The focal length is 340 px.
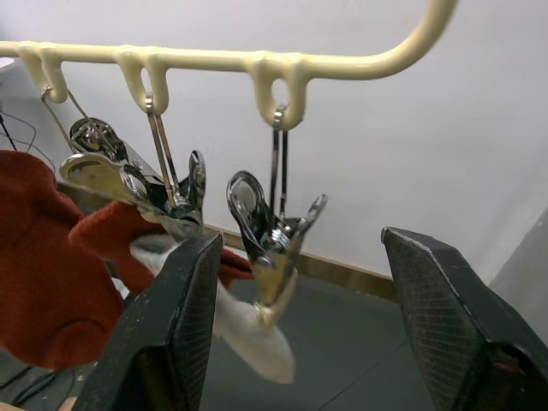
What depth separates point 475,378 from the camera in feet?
0.204

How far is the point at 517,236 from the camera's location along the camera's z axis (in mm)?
816

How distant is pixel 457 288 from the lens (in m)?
0.068

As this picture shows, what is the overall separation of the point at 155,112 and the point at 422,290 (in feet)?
0.499

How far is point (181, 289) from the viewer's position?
0.070 m

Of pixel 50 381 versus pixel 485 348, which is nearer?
pixel 485 348

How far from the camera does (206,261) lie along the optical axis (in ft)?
0.277

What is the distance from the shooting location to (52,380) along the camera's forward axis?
888 mm

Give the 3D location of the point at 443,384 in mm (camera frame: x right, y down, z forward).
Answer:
(36, 39, 71)

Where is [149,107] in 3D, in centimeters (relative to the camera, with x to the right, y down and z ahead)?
(-6.4, -4.9, 17.0)

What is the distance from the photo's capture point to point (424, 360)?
80 millimetres

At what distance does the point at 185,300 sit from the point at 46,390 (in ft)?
3.624

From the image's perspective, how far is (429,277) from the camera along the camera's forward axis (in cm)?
7.7

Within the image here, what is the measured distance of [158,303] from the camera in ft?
0.218

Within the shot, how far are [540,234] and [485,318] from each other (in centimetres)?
86.7

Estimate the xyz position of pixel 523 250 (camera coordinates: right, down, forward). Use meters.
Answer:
(0.586, 0.111, 0.776)

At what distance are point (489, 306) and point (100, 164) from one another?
0.151 meters

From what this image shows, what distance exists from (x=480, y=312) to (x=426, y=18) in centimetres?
9.2
